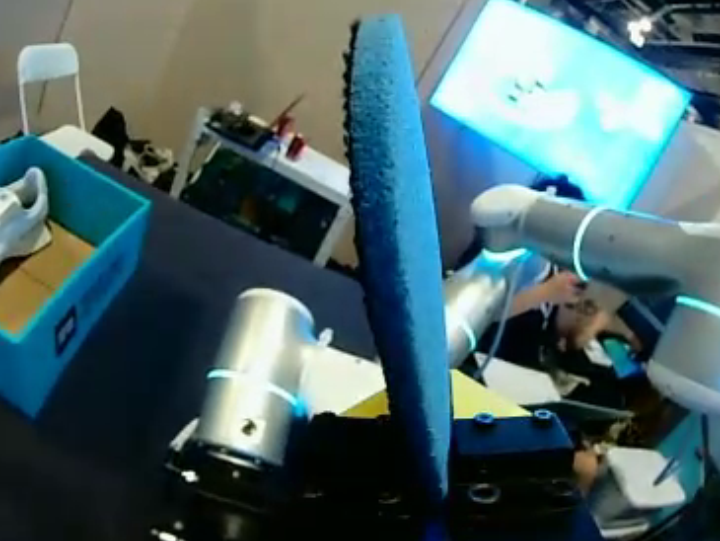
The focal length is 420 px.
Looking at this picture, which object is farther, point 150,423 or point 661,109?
point 661,109

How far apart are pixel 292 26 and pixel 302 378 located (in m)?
2.109

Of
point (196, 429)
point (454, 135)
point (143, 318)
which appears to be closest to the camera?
point (196, 429)

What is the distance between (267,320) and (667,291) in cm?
41.9

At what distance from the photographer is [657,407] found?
7.091 ft

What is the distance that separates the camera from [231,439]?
36.1cm

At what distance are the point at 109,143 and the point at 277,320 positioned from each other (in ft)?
6.284

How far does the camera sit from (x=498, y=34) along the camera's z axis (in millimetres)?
1576

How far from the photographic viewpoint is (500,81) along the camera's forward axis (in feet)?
5.332

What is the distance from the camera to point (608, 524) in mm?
1230

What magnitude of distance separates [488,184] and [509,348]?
97.7 cm

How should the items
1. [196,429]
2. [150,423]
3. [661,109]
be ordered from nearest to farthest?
[196,429] → [150,423] → [661,109]

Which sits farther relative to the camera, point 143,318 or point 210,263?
point 210,263

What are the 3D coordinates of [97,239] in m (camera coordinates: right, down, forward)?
(-0.479, -0.036, 0.647)

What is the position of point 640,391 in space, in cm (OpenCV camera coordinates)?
(165.9, 81.8, 207.3)

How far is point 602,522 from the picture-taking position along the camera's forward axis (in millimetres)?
1234

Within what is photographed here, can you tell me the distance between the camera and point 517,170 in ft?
6.516

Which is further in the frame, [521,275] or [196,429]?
[521,275]

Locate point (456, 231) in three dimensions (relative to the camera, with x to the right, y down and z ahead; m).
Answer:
(0.507, -0.200, 2.151)

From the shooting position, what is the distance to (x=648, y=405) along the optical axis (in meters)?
2.147

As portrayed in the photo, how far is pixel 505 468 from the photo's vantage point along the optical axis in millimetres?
77

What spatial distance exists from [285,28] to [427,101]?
0.891 m

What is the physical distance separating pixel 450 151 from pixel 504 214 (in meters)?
1.567
